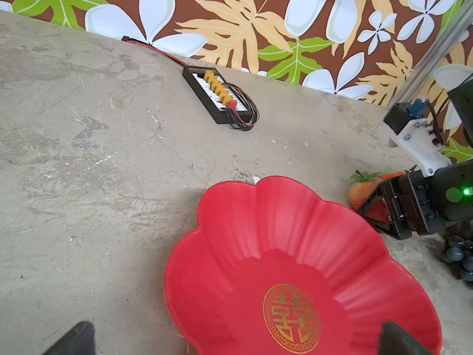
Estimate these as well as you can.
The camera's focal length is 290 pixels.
Operator: Suppose the gripper grabbed at its current spot and missed the gold emblem; from the camera's view, was the gold emblem to the left or right of the miss?
Robot: right
Operator: When packing items in order from the camera's right side to its left side, would the gripper be packed after the gold emblem?
Robot: yes
